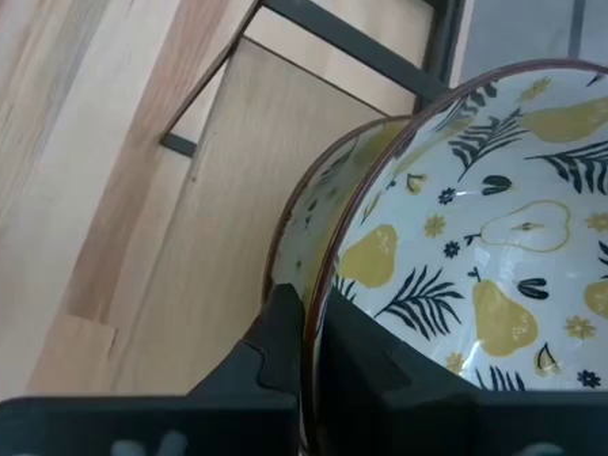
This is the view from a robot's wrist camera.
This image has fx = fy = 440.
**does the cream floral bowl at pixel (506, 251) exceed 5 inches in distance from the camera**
Yes

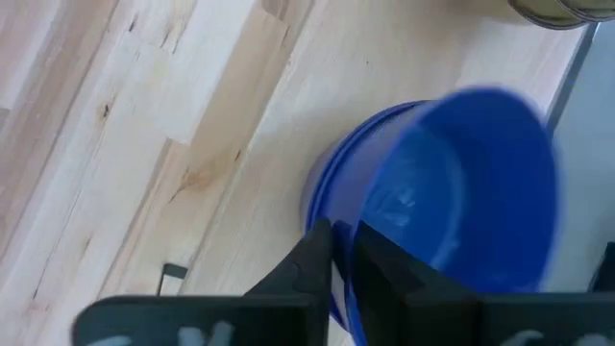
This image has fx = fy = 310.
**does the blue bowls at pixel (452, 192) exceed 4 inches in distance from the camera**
Yes

